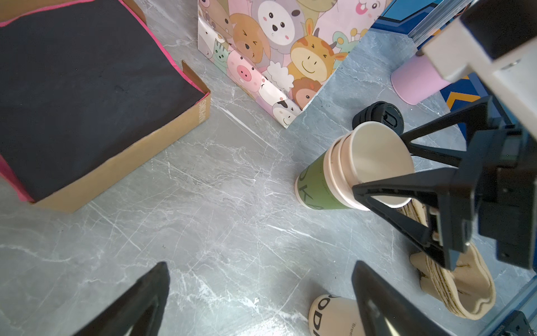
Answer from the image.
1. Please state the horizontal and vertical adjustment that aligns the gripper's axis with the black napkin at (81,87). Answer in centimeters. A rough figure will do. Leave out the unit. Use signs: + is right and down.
[-21, -7]
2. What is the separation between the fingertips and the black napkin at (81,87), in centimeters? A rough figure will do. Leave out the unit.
28
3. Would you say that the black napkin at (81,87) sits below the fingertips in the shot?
no
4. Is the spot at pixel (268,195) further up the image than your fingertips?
yes
